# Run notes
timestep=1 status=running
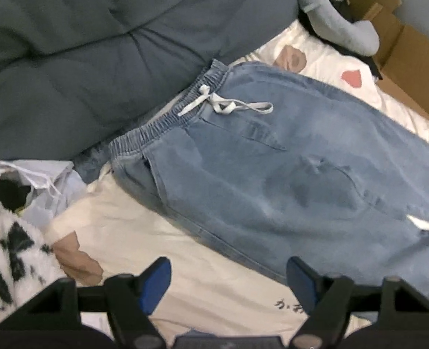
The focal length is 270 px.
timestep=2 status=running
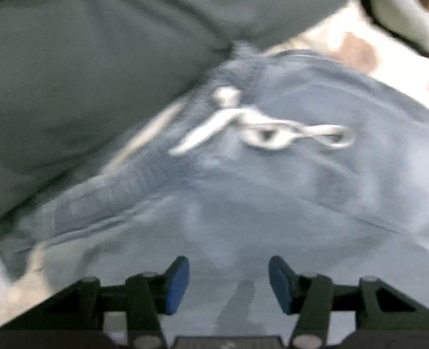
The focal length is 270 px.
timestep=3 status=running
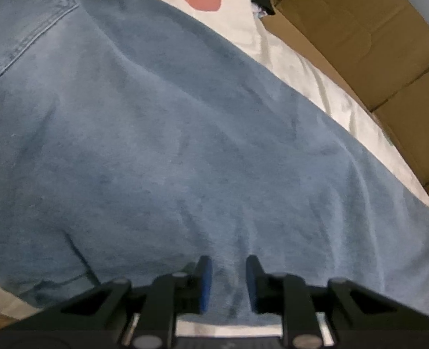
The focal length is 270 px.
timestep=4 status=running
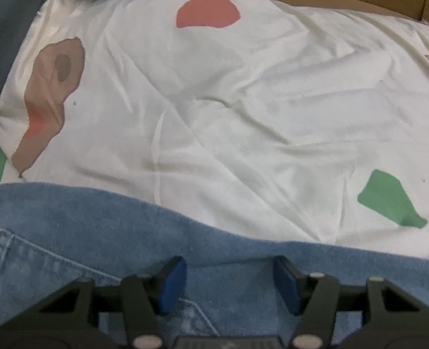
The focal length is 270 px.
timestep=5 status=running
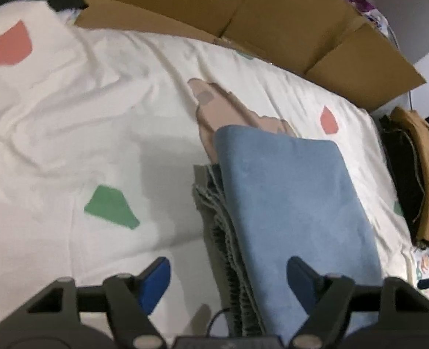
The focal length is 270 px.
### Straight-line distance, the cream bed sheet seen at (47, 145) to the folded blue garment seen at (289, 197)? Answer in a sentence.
The vector from the cream bed sheet seen at (47, 145) to the folded blue garment seen at (289, 197) has a length of 246 millimetres.

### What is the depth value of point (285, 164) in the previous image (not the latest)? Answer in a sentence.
Point (285, 164) in the previous image (not the latest) sits 167 millimetres from the camera.

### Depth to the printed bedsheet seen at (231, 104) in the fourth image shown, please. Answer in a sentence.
The distance from the camera to the printed bedsheet seen at (231, 104) in the fourth image shown is 190 millimetres.

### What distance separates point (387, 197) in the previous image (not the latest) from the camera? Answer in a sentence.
Point (387, 197) in the previous image (not the latest) appears at a camera distance of 146 millimetres.

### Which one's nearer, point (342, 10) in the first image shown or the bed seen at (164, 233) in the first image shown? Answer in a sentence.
In the comparison between point (342, 10) in the first image shown and the bed seen at (164, 233) in the first image shown, the closer to the camera is the bed seen at (164, 233) in the first image shown.

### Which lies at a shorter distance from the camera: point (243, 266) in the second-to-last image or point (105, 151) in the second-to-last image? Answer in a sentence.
Comparing how far point (243, 266) in the second-to-last image and point (105, 151) in the second-to-last image are from the camera, the nearer is point (243, 266) in the second-to-last image.

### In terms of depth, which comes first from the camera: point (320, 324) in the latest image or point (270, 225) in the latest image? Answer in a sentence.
Between point (320, 324) in the latest image and point (270, 225) in the latest image, the lens is nearest to point (320, 324) in the latest image.

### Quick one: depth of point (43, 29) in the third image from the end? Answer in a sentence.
The camera sees point (43, 29) in the third image from the end at a depth of 182 millimetres.

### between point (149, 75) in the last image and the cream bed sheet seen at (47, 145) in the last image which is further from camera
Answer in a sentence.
Depth comparison of point (149, 75) in the last image and the cream bed sheet seen at (47, 145) in the last image: the farther is point (149, 75) in the last image.

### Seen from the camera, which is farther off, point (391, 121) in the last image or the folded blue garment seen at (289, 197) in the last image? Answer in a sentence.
Between point (391, 121) in the last image and the folded blue garment seen at (289, 197) in the last image, the one lying at greater depth is point (391, 121) in the last image.

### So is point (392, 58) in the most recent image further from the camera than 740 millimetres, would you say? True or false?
false

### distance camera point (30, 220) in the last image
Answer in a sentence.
Judging by eye, point (30, 220) in the last image is 193 millimetres from the camera.

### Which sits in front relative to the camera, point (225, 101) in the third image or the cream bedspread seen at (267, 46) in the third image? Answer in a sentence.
Comparing point (225, 101) in the third image with the cream bedspread seen at (267, 46) in the third image, the nearer to the camera is point (225, 101) in the third image.

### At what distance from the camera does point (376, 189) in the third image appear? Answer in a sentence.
Looking through the camera, point (376, 189) in the third image is about 342 millimetres away.

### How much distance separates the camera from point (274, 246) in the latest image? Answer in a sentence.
The camera depth at point (274, 246) in the latest image is 227 millimetres.

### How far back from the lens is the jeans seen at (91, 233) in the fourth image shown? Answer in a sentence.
The jeans seen at (91, 233) in the fourth image shown is at a depth of 134 millimetres.

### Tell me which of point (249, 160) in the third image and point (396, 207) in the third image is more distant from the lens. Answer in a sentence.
Measured from the camera, the farther of point (249, 160) in the third image and point (396, 207) in the third image is point (396, 207) in the third image.

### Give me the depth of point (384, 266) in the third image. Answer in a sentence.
Point (384, 266) in the third image appears at a camera distance of 292 millimetres.

